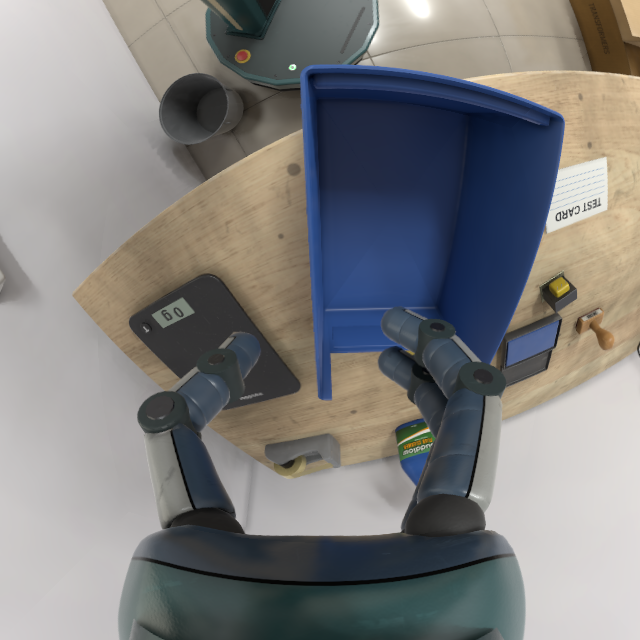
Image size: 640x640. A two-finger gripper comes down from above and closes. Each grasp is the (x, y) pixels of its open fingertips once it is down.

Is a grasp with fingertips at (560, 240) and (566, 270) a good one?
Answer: No

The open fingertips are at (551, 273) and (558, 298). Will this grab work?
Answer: Yes

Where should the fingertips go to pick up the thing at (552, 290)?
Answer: [[537, 305], [571, 270]]

